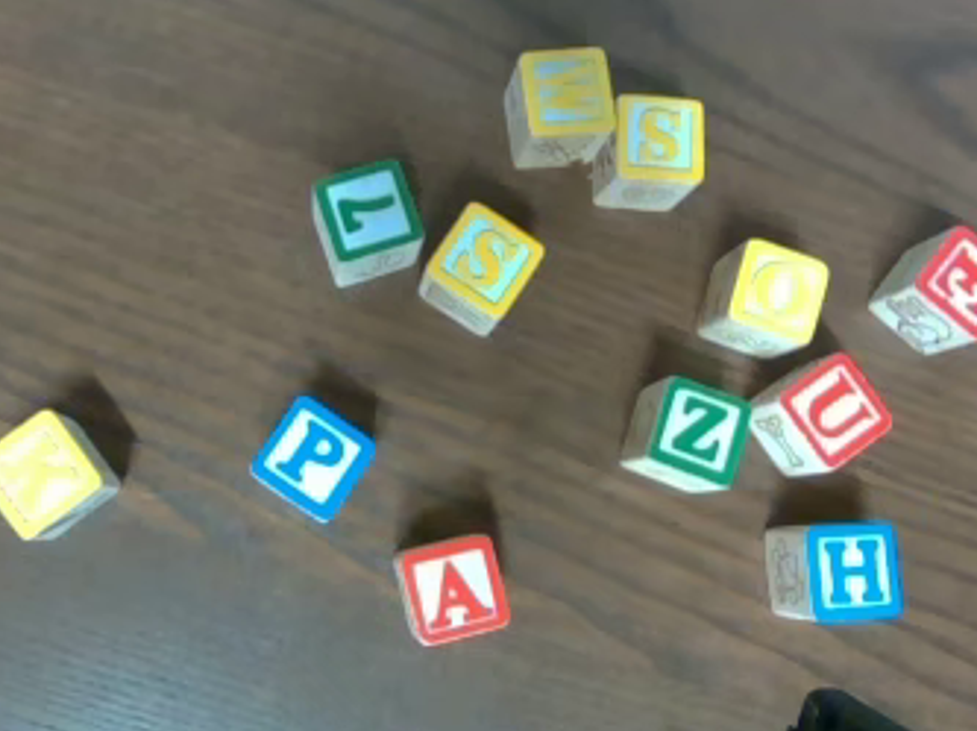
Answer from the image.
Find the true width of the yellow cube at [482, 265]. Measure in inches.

The physical width of the yellow cube at [482, 265] comes out to 1.2 in.

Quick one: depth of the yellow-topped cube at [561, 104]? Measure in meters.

From the viewpoint of this photo, the yellow-topped cube at [561, 104] is 0.323 m away.

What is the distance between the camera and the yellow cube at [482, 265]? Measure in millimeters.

The yellow cube at [482, 265] appears at a camera distance of 314 mm.

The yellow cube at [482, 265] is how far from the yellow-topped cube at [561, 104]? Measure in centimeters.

As the crow flies, the yellow-topped cube at [561, 104] to the yellow cube at [482, 265] is 6.4 cm.

